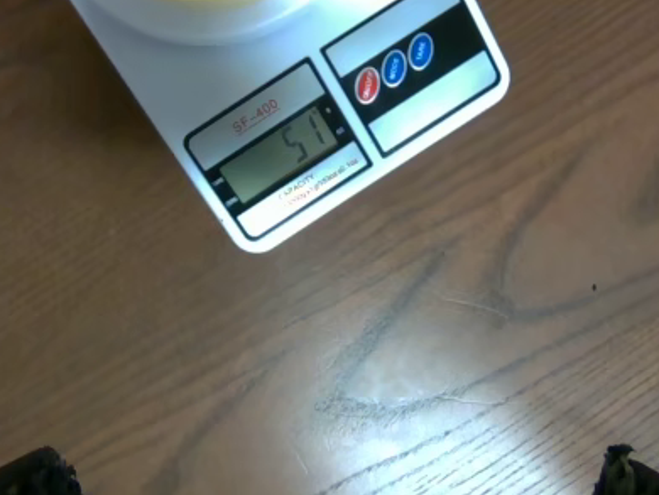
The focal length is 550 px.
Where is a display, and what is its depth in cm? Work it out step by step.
Pixel: (289, 149)
Endpoints: (230, 185), (326, 125)
Size in the image = sqrt((326 - 230)**2 + (185 - 125)**2) = 113 px
Physical size ~ 5.1 cm
Depth = focal length * physical size / size in the image = 550 * 5.1 / 113 = 24.8 cm
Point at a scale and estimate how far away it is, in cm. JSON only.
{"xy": [299, 87], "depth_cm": 24.2}
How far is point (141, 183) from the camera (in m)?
0.26
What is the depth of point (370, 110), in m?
0.25
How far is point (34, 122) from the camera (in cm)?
25.5
